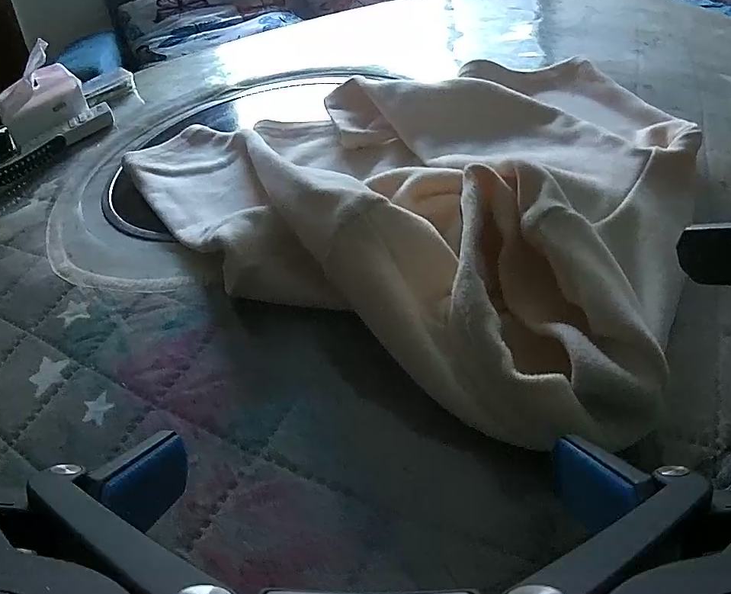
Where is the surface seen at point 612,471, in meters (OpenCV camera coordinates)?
(0.051, 0.036, 0.105)

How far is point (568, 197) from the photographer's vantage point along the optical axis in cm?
21.9

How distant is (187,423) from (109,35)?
1.906 metres

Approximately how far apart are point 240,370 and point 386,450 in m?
0.073

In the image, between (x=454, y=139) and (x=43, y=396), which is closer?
(x=43, y=396)

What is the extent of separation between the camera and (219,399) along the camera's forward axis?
214 millimetres

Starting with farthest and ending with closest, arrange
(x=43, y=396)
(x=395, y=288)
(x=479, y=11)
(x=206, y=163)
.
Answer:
(x=479, y=11) > (x=206, y=163) > (x=43, y=396) > (x=395, y=288)

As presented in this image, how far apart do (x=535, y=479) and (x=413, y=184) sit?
5.45 inches

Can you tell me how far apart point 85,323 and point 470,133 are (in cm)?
23.6

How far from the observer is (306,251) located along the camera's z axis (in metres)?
0.239

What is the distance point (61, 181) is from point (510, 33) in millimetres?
443

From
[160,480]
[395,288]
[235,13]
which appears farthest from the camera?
[235,13]

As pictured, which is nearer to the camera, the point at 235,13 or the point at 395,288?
the point at 395,288

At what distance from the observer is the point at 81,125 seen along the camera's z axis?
46.6 centimetres

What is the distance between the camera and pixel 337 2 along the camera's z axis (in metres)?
1.858

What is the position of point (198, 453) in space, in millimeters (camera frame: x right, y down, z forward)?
(-61, 57, 195)

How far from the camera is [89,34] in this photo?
1.764 metres

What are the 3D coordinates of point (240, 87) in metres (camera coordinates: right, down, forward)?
(-0.118, -0.198, 0.501)

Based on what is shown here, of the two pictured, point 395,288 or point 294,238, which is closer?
point 395,288

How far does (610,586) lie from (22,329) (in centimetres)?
30.4

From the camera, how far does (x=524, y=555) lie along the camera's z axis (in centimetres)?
14.9

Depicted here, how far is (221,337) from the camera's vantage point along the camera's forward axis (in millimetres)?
241

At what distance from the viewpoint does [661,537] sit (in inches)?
2.79
